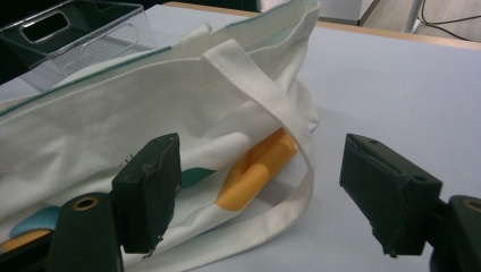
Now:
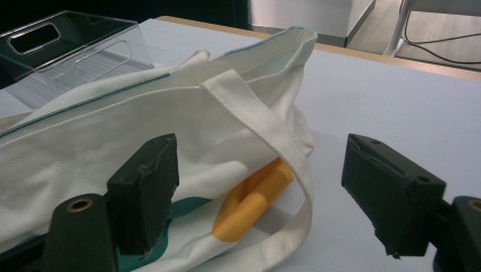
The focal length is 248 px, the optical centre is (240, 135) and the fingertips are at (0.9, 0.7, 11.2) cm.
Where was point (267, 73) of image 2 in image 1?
[269, 44]
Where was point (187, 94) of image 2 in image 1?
[189, 66]
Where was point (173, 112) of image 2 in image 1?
[175, 85]
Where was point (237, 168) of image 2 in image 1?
[240, 139]
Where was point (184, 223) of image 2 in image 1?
[189, 196]
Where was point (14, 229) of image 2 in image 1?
[29, 197]
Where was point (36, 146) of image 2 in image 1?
[45, 118]
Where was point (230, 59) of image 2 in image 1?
[232, 32]
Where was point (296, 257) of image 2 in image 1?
[299, 226]
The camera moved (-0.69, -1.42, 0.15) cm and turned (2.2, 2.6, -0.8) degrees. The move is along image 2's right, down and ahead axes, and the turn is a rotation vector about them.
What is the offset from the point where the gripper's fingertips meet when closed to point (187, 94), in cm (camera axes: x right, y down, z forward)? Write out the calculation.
Same point in image 1: (189, 66)
Lens distortion: small
With the camera's turn undone = (189, 66) rotated by (-2.2, -2.6, 0.8) degrees = (179, 75)
Shift in y = 75 - 94 = -19 px
Pixels from centre = 75 - 135 = -60 px
Depth = (focal length * move down - pixels from centre * move ahead) / shift = (248 * (-1.42) - (-60) * 0.15) / (-19) = (-352.16 - (-9)) / (-19) = -343.16 / (-19) = 18.1 cm
Right of the camera = (x - centre x) * depth / focal length = (187 - 240) * 18.1 / 248 = -3.9 cm
Down from the camera = (y - centre y) * depth / focal length = (94 - 135) * 18.1 / 248 = -3.0 cm
Offset = (right, down, depth) - fingertips = (-3.9, -3.0, 18.1) - (0.9, 0.7, 11.2) = (-4.8, -3.7, 6.9) cm
Would the fingertips close on that exact spot? no
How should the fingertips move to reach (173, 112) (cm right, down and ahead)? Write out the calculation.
Same point in image 1: (175, 85)
Lens distortion: small
With the camera's turn undone = (175, 85) rotated by (-2.2, -2.6, 0.8) degrees = (164, 93)
Shift in y = 93 - 112 = -19 px
Pixels from centre = 93 - 135 = -42 px
Depth = (focal length * move down - pixels from centre * move ahead) / shift = (248 * (-1.42) - (-42) * 0.15) / (-19) = (-352.16 - (-6.3)) / (-19) = -345.86 / (-19) = 18.2 cm
Right of the camera = (x - centre x) * depth / focal length = (173 - 240) * 18.2 / 248 = -4.9 cm
Down from the camera = (y - centre y) * depth / focal length = (112 - 135) * 18.2 / 248 = -1.7 cm
Offset = (right, down, depth) - fingertips = (-4.9, -1.7, 18.2) - (0.9, 0.7, 11.2) = (-5.8, -2.4, 7.0) cm
Would the fingertips close on that exact spot? no
